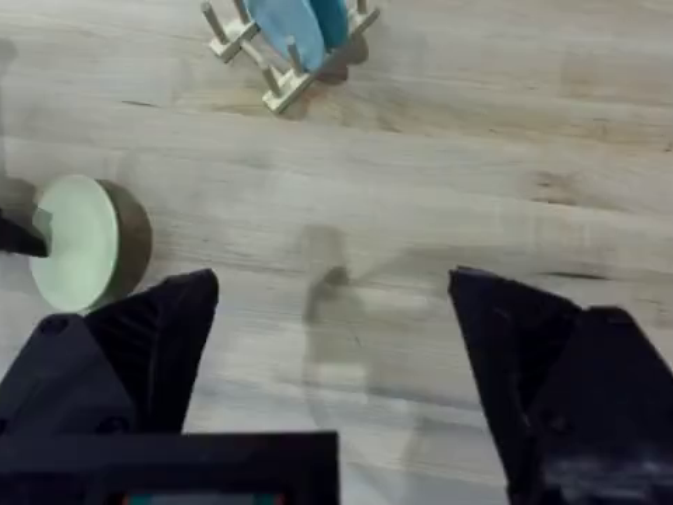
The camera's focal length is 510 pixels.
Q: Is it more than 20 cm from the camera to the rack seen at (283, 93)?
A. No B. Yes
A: B
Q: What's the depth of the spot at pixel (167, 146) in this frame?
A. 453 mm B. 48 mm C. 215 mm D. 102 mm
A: A
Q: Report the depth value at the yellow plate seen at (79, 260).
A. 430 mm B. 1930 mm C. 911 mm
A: A
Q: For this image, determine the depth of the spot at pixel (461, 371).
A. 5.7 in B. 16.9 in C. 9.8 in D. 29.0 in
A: B
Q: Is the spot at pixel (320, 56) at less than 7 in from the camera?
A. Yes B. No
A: B
